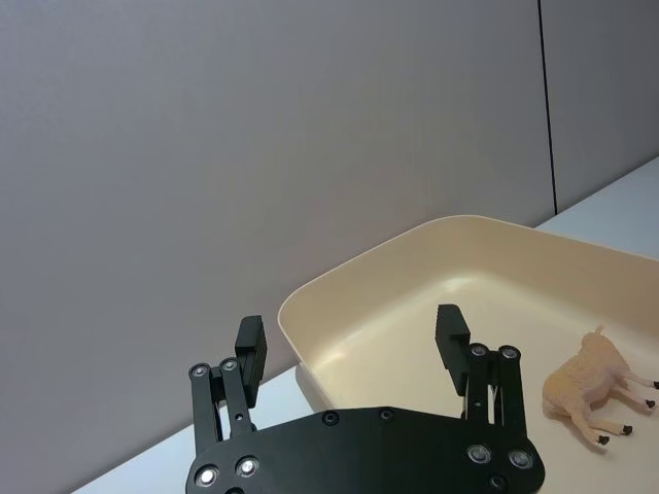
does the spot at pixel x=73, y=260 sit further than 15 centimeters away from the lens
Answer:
yes
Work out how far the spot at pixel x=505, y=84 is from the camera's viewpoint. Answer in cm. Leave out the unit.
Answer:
46.0
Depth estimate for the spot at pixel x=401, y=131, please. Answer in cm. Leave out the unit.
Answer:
41.0
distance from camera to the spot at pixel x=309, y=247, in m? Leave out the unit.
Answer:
0.399
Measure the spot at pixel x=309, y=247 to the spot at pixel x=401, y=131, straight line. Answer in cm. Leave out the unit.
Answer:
15.0
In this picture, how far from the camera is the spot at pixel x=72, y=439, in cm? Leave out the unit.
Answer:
34.3
